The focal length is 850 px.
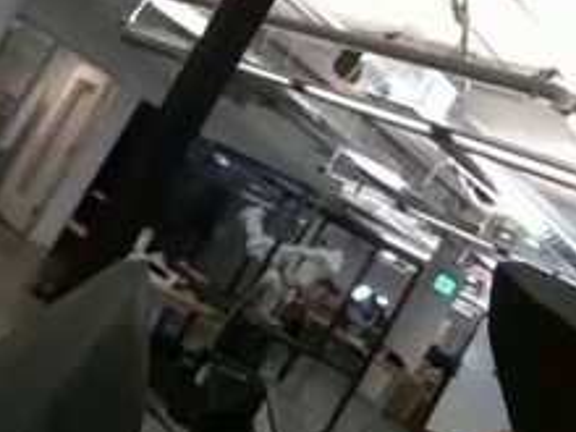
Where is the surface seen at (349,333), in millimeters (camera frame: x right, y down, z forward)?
(397, 766, 5667)

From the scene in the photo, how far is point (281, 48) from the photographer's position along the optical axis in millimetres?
5788

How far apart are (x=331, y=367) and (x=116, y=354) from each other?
5656 millimetres

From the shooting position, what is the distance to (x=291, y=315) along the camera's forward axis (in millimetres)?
5671

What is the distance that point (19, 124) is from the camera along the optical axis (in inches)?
235.58

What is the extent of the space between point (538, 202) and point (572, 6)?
2017 mm

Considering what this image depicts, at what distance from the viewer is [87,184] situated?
6106mm

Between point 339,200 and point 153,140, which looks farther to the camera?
point 339,200

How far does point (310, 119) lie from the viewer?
5828mm

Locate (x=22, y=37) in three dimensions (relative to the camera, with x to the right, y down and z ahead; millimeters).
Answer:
(-1917, -1283, 5955)

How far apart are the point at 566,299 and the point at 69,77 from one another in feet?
20.47

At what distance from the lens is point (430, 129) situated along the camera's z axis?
221.49 inches

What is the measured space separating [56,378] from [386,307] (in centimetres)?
567.9

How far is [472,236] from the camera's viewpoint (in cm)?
580.4

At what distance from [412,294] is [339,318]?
1.669ft

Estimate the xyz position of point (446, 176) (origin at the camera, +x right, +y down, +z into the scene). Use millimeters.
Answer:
(1078, -276, 5861)

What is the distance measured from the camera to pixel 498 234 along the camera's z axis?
580.8cm

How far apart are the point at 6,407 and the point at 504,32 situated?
4.84 meters

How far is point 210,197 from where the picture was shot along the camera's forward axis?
225.12 inches

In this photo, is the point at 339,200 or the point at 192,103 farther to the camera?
the point at 339,200
